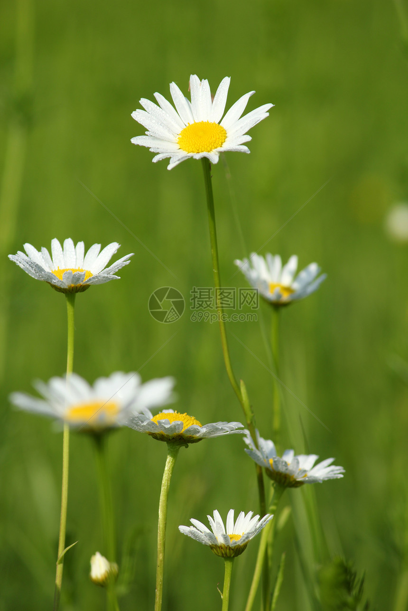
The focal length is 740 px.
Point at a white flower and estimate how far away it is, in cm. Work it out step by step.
Position in the image: (95, 399)
Endpoints: (14, 404), (171, 394)
Apparent size = √((171 - 14)² + (404 - 394)²) = 157 px
Physical size ≈ 4.5 cm
Depth = focal length · physical size / apparent size = 740 · 4.5 / 157 = 21.2 cm
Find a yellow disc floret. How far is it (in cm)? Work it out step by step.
Position in the image: (93, 413)
Endpoints: (64, 415), (117, 412)
Apparent size = √((117 - 64)² + (415 - 412)²) = 53 px
Physical size ≈ 1.5 cm
Depth = focal length · physical size / apparent size = 740 · 1.5 / 53 = 20.9 cm
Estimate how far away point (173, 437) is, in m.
0.248
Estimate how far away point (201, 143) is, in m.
0.273
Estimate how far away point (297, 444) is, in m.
0.301
